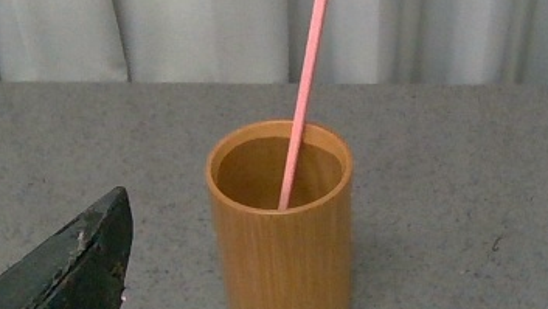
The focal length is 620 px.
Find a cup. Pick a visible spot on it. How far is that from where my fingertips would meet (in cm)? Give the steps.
Where the fingertips would meet: pixel (371, 205), depth ≈ 10.0 cm
Cup: pixel (286, 260), depth ≈ 33.0 cm
Ahead = object depth - fingertip depth = 33.0 - 10.0 = 23.0 cm
Right of the fingertips ≈ -2.7 cm
Down from the fingertips ≈ 8.1 cm
Straight-line distance = √(ahead² + right² + down²) = √(23.0² + (-2.7)² + 8.1²) = 24.5 cm
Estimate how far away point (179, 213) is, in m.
0.491
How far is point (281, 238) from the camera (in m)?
0.321
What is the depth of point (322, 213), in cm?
32.5
